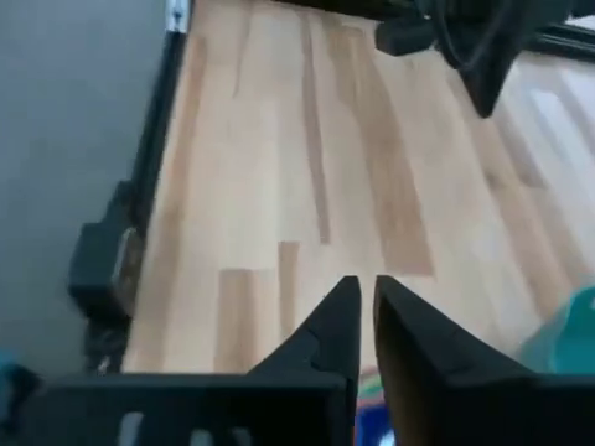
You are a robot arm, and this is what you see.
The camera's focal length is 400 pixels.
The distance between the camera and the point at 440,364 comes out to 6.1 cm.
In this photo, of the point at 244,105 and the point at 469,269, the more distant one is the point at 244,105.
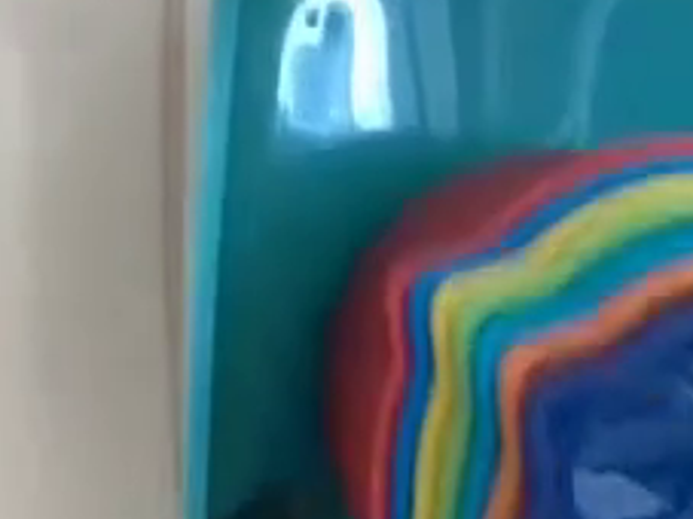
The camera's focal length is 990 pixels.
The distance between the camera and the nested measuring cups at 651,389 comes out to 10.7 cm.
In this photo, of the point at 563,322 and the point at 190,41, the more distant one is the point at 190,41.
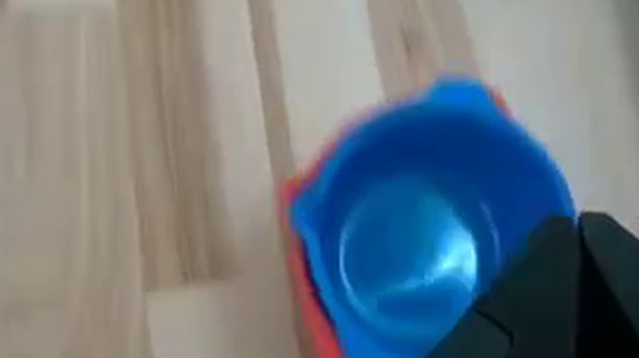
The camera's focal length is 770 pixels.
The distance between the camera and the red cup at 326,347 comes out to 21.2 cm.
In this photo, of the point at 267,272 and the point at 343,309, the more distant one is the point at 267,272.
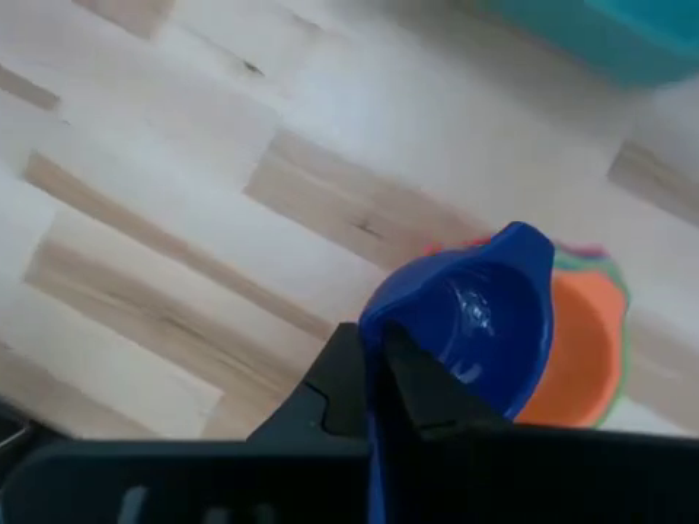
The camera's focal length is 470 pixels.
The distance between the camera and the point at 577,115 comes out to 24.2 cm.
